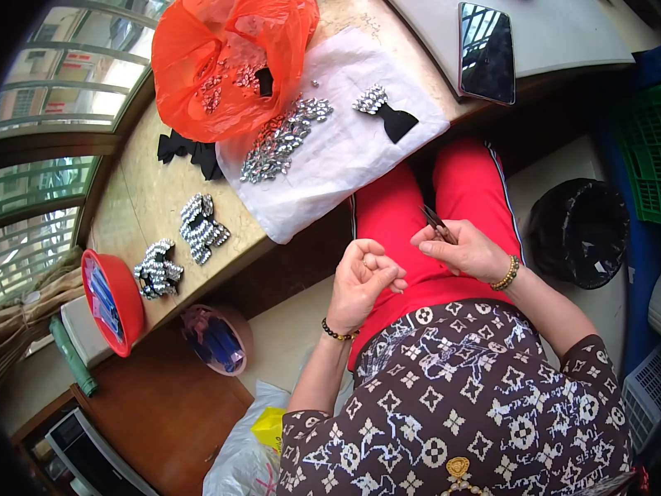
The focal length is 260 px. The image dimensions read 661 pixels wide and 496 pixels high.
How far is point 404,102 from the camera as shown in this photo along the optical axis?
300 millimetres

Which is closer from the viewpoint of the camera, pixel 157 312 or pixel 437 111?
pixel 437 111

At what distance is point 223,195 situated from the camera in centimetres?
41.4

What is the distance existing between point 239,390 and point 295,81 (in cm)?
138.0

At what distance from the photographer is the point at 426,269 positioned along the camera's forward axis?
1.341ft

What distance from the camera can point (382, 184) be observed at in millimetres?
401

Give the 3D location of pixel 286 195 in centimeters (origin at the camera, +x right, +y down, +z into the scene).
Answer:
(-6.7, -8.0, 37.6)

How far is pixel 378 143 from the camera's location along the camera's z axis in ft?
1.054

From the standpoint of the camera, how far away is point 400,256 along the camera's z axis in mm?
413

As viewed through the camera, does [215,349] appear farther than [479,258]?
Yes

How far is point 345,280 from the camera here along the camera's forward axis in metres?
0.308

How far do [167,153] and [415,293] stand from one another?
543 mm

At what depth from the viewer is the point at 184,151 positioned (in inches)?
16.14

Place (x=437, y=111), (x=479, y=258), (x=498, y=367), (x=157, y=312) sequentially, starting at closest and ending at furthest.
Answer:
(x=498, y=367) < (x=479, y=258) < (x=437, y=111) < (x=157, y=312)

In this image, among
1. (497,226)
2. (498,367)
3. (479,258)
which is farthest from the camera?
(497,226)

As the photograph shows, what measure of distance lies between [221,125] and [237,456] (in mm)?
1026

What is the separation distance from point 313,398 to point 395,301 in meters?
0.195

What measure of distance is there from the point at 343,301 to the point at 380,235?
0.155m

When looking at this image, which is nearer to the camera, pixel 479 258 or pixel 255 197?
pixel 479 258

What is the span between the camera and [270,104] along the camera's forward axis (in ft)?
1.042

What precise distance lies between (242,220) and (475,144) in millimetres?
417

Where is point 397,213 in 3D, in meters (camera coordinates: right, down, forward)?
(0.108, -0.055, 0.398)

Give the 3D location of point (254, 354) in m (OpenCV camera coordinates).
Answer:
(-0.376, 0.512, 1.123)
